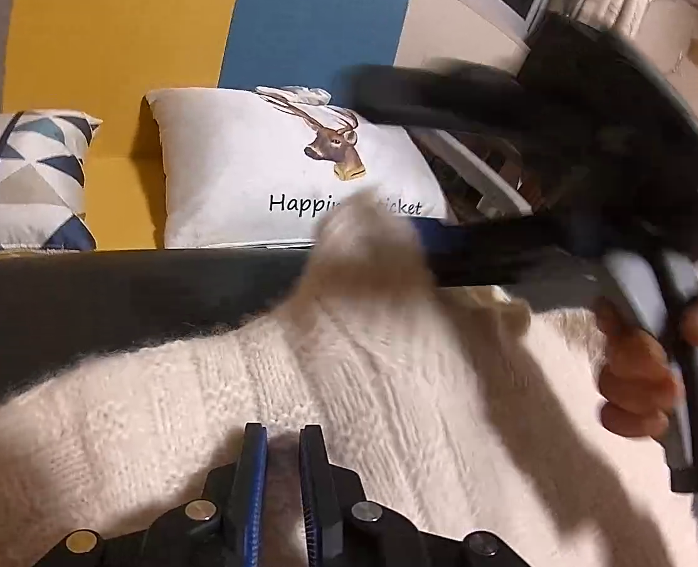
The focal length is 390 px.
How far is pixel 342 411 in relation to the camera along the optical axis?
122 millimetres

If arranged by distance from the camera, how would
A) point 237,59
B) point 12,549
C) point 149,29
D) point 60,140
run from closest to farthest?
point 12,549 → point 60,140 → point 149,29 → point 237,59

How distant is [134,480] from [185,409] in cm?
2.7

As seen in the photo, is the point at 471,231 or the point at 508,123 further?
the point at 471,231

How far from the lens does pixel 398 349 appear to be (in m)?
0.143

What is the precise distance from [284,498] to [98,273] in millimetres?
136

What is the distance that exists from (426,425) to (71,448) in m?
0.114

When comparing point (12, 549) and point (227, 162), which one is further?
point (227, 162)

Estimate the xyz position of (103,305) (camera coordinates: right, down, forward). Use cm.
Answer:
(-10.6, 0.7, 14.4)

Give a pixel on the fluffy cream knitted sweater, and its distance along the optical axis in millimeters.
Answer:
(115, 460), 81 millimeters

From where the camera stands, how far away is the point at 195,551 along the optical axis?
54 millimetres

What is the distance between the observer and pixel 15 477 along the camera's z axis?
65mm

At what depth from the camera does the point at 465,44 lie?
107.6 cm

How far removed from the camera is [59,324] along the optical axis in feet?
0.416

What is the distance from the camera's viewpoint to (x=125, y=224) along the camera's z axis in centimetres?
44.1

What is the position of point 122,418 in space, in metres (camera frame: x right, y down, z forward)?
(-0.063, 0.037, 0.090)

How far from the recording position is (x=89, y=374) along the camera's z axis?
9.3cm
